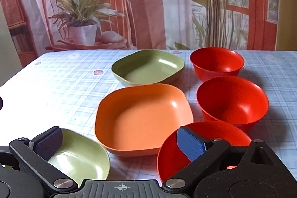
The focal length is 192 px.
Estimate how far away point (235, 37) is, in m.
0.532
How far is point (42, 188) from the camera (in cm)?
5.1
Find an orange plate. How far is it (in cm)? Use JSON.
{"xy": [143, 118], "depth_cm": 32.6}
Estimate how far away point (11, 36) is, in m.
0.960
